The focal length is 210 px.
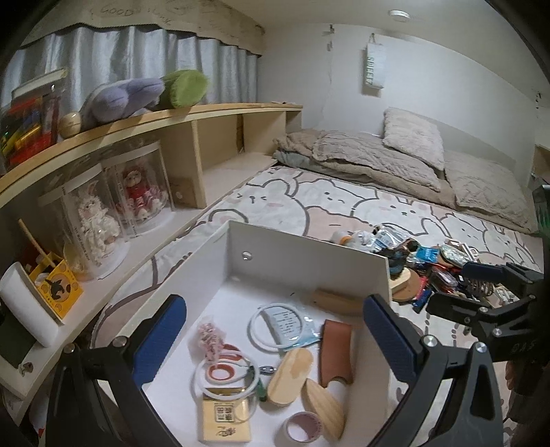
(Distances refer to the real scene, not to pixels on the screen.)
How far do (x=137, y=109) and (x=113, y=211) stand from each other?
0.794ft

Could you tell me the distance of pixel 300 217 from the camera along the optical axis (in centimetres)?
61.3

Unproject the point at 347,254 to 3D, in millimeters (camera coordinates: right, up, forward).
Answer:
(111, -28, 300)

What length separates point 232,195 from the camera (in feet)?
2.148

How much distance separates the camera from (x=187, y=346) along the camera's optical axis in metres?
0.265

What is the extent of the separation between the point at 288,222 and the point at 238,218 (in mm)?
139

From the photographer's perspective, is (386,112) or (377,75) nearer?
(377,75)

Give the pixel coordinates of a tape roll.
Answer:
(304, 425)

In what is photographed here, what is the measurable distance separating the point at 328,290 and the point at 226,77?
1.136 m

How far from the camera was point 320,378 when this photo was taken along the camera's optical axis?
235 mm

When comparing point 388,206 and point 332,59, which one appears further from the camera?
point 332,59

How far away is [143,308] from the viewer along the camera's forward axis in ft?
0.624

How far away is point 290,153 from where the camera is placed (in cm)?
96.3

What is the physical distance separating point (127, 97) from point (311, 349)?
18.84 inches

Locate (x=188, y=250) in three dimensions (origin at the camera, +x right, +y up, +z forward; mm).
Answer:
(-187, -31, 446)

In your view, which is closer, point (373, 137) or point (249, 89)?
point (373, 137)

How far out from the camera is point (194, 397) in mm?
201

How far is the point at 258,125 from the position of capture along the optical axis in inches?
40.84

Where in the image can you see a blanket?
[394,154]

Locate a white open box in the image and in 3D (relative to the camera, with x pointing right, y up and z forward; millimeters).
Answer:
(302, 254), at (47, -29, 329)

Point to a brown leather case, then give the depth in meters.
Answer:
(336, 347), 0.265 meters
